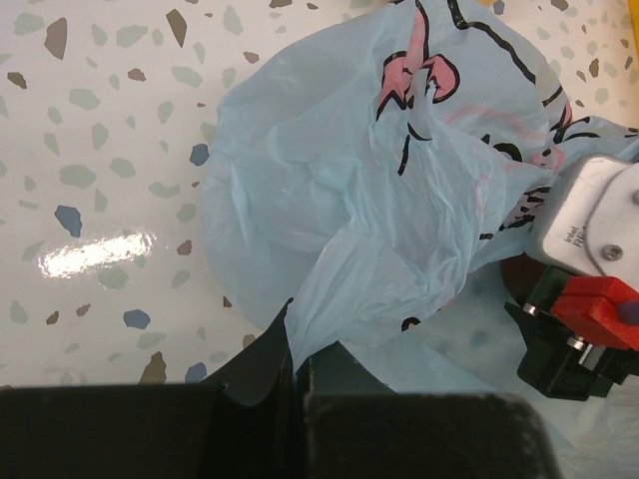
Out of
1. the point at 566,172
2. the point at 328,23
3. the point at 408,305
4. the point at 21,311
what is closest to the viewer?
the point at 408,305

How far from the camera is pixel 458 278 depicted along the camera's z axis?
126 mm

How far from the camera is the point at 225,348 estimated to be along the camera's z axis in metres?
0.255

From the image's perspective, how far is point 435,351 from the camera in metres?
0.296

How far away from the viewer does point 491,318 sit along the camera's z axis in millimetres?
312

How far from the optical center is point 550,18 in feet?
1.176

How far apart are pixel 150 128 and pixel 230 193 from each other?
116mm

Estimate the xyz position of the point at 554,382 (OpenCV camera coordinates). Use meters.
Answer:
(0.103, 0.063, 0.173)

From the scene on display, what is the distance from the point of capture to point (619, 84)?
37.5 cm

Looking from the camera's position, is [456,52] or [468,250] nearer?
[468,250]

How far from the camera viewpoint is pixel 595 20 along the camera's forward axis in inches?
14.71

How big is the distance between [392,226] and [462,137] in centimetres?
4.0

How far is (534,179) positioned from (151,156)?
0.223 meters

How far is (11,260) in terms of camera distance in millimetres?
227

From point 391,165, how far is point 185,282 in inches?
6.65

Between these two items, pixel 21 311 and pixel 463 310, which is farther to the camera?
pixel 463 310

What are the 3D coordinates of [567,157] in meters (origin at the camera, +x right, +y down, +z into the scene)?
(0.114, -0.041, 0.182)

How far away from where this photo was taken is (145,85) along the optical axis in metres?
0.256

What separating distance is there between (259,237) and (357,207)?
5.3 centimetres

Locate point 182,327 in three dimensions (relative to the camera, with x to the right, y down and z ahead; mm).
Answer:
(-92, 55, 249)

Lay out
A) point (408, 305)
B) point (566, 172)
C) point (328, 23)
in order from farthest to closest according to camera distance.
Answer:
point (328, 23), point (566, 172), point (408, 305)

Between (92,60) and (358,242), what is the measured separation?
9.55 inches

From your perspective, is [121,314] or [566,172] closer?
[566,172]
